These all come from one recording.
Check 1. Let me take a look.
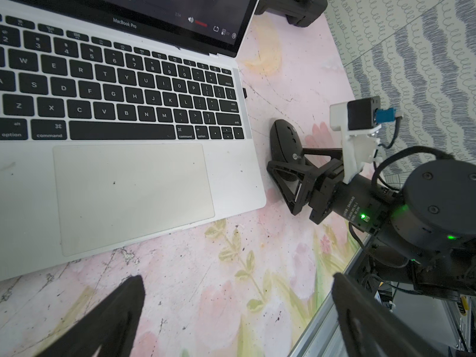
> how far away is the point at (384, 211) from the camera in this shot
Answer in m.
0.225 metres.
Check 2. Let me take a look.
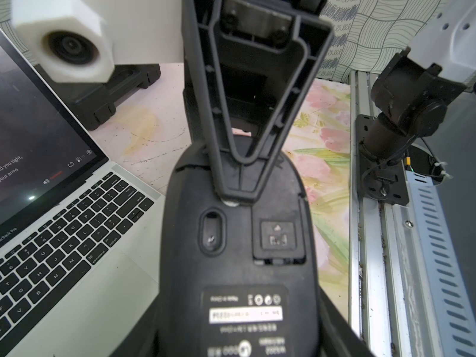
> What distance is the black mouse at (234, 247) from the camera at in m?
0.066 metres.
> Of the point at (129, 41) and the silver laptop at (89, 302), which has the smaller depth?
The point at (129, 41).
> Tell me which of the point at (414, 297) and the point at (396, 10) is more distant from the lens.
The point at (396, 10).
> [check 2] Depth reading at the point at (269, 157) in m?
0.075 metres.
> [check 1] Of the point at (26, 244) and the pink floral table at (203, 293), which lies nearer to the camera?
The point at (26, 244).
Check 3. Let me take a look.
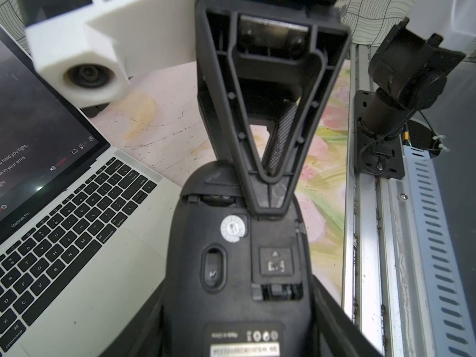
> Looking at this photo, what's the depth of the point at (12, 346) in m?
0.208 metres.
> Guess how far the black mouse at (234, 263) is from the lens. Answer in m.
0.075 metres.
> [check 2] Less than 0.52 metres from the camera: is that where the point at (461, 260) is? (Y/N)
Y.
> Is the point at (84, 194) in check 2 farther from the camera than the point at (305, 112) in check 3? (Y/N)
Y.
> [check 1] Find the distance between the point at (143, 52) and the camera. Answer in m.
0.222 metres.
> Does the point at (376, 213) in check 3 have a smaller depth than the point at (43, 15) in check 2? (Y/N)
N.
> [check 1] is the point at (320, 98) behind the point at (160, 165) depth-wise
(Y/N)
Y.
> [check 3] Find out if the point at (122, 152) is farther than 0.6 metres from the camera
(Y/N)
N.
